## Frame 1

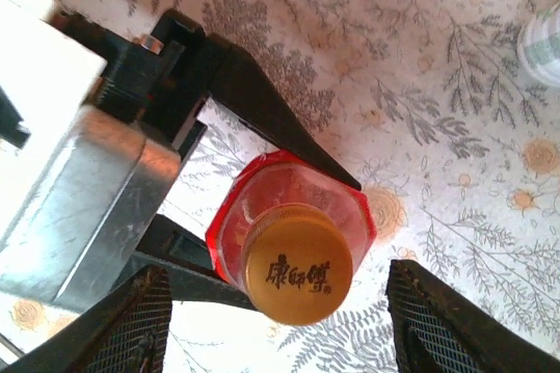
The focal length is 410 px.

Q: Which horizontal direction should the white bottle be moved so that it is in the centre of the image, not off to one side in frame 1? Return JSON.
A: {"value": "left"}
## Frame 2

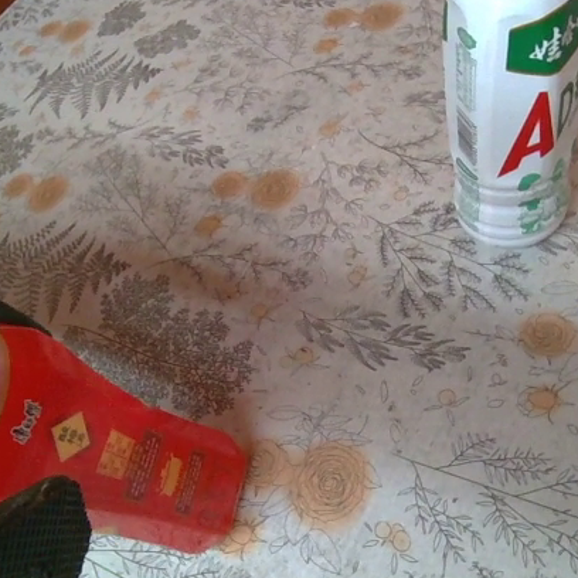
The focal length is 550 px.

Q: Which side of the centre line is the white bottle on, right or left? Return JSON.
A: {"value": "right"}
